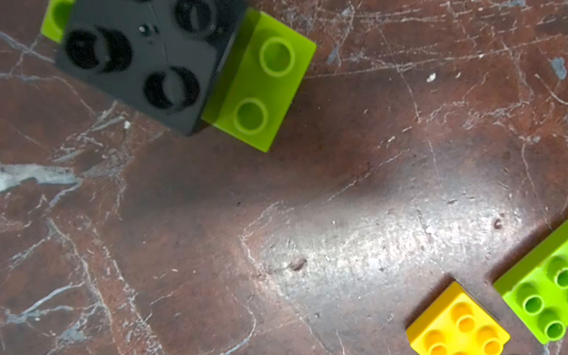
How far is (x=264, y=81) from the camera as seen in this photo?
0.336 feet

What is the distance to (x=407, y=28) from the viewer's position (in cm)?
13.1

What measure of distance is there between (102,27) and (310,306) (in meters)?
0.125

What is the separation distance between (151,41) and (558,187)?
15.6cm

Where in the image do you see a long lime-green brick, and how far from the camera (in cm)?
(265, 83), 10.3 cm

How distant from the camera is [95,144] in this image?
15.3 cm

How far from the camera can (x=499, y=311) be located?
157 millimetres

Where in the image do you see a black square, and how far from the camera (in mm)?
(150, 26), 83 mm

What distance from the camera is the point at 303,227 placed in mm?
155

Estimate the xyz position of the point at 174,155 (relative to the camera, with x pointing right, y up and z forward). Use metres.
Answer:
(-0.040, 0.008, 0.152)

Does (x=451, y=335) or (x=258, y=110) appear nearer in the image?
(x=258, y=110)

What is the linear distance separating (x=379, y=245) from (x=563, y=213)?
0.080m

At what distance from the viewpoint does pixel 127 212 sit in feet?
0.523

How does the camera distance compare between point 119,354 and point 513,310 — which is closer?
point 513,310

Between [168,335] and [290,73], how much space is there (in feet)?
0.412

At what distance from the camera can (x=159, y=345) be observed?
0.571ft

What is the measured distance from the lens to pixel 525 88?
13.2 centimetres

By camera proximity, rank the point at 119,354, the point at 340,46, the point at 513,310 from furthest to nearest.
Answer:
the point at 119,354 > the point at 513,310 > the point at 340,46

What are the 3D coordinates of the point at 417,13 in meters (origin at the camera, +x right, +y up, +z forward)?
(0.049, 0.056, 0.130)
